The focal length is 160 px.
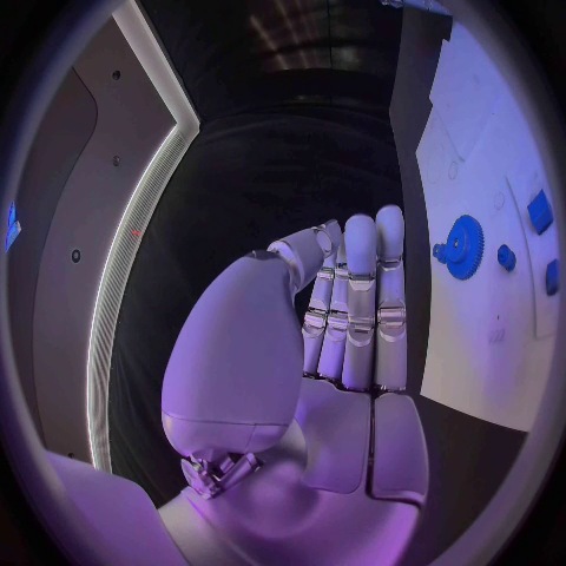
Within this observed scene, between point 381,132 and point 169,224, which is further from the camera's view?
point 169,224

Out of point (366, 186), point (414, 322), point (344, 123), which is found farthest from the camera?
point (344, 123)

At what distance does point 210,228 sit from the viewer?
81.1 centimetres

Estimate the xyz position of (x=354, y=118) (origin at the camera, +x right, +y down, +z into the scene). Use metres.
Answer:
(0.477, -0.919, 0.826)

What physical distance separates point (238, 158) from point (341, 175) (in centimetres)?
66.4

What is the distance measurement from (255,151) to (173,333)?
999 mm

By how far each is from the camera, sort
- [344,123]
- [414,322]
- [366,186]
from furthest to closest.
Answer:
[344,123], [366,186], [414,322]

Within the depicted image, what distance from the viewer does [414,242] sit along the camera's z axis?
0.859 feet

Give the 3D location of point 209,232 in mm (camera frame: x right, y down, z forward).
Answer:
(-419, -222, 804)

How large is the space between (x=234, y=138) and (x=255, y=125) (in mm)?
182

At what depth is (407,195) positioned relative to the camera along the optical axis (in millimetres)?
299

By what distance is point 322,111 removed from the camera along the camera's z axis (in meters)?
0.891

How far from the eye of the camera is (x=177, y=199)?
969 millimetres

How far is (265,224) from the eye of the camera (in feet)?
2.411

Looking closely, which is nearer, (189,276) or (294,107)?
(189,276)

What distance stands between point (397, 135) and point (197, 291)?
3.175 feet

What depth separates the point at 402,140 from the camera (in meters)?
0.307

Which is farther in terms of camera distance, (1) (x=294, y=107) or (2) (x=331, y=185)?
(1) (x=294, y=107)

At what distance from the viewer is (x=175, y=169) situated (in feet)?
3.690

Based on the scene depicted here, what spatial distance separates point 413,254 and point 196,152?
5.220 ft

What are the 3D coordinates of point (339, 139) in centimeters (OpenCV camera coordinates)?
(32.3, -69.9, 79.2)

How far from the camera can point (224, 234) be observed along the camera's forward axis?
30.57 inches

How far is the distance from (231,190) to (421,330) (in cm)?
97.6
